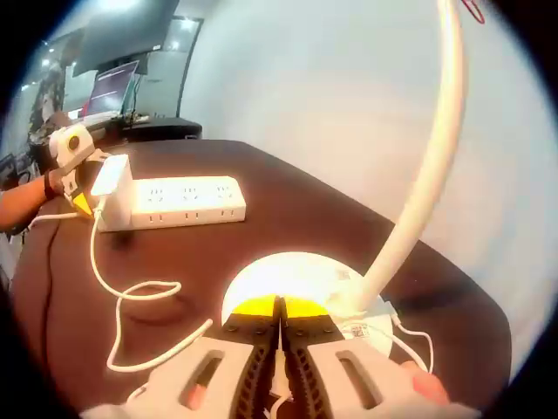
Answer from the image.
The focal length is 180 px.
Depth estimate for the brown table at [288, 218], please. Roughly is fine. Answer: About 27 centimeters.
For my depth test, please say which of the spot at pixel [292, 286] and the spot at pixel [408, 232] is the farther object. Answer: the spot at pixel [292, 286]
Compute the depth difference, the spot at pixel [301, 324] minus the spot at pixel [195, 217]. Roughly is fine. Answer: That's about -12 centimeters.
